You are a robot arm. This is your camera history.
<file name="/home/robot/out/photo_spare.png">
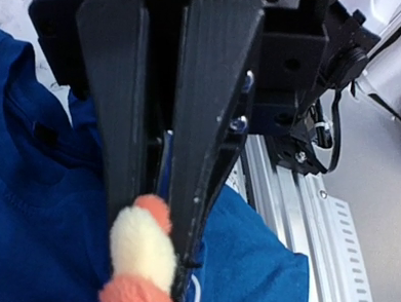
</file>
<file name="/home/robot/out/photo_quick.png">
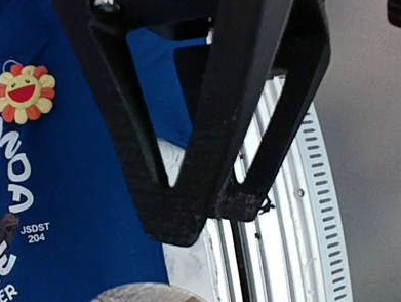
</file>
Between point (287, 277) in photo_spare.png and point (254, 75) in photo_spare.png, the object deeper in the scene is point (287, 277) in photo_spare.png.
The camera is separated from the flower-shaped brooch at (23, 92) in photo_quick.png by 0.331 meters.
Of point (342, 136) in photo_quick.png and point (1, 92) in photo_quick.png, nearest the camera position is point (1, 92) in photo_quick.png.
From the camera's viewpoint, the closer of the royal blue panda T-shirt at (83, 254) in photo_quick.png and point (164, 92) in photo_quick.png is the royal blue panda T-shirt at (83, 254) in photo_quick.png.
